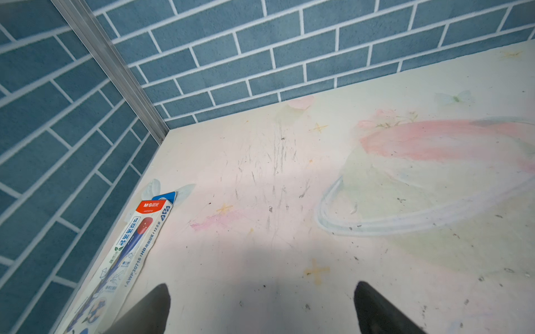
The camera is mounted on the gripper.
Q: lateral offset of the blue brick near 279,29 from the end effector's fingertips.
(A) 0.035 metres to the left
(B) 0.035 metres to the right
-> (B)
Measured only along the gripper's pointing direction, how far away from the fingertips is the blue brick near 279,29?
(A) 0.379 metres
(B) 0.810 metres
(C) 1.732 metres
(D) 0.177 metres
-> (A)
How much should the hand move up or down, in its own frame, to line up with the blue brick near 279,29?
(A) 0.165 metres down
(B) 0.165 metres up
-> (B)
